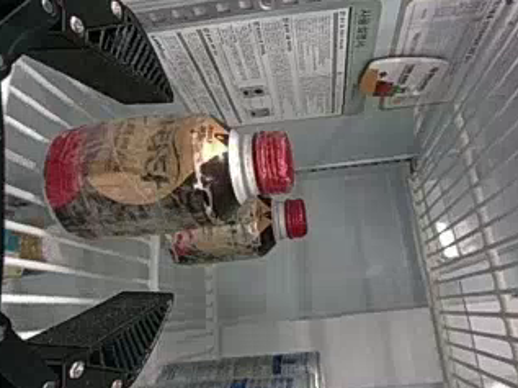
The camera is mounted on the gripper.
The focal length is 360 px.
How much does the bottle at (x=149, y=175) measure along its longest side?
Around 12.6 centimeters.
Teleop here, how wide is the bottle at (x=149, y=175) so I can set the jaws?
Around 6.3 centimeters.
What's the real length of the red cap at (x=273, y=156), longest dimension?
Around 3.3 centimeters.
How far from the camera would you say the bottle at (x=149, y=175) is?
Around 17.7 centimeters.
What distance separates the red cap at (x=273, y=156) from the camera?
Around 18.2 centimeters.
